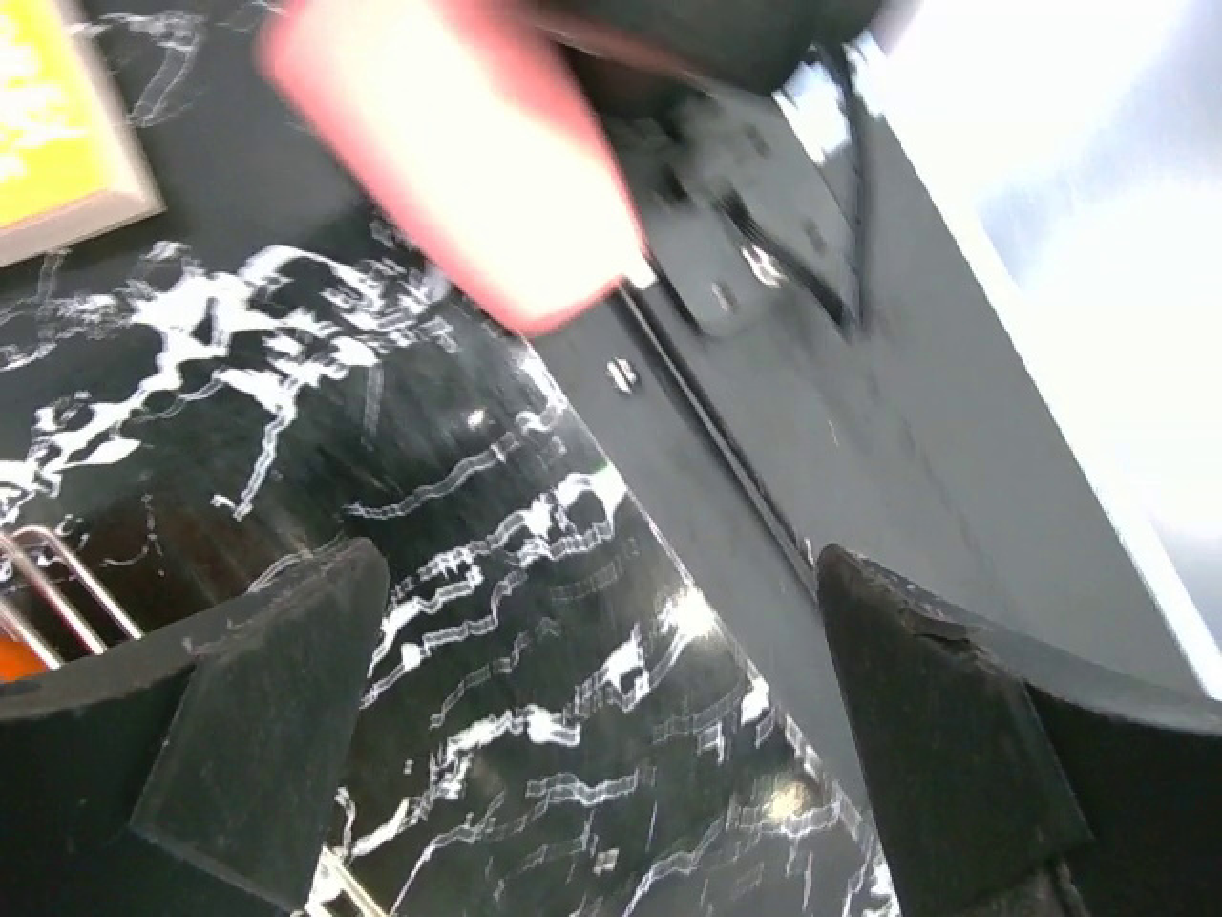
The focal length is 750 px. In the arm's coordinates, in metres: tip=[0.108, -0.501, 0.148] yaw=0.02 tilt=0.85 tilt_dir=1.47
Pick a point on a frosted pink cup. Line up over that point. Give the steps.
Frosted pink cup: at (451, 109)
Where the gripper would land: (558, 506)
Offset right in the image ≈ -0.036 m
Offset up in the image ≈ 0.116 m
Image right, in the arm's axes = (cos(yaw), sin(yaw)) = (cos(0.02), sin(0.02)) = (1.000, 0.020)
Image up, in the arm's axes = (-sin(yaw), cos(yaw)) = (-0.020, 1.000)
Move = offset right × image right + offset up × image up = -0.036 × (1.000, 0.020) + 0.116 × (-0.020, 1.000) = (-0.038, 0.115) m
Target = tip + move = (0.108, -0.501) + (-0.038, 0.115) = (0.070, -0.386) m
Distance to move = √((-0.038)² + 0.115²) = 0.121 m
Lined up before moving (within 0.02 m)? 0.121 ≥ 0.02, so no
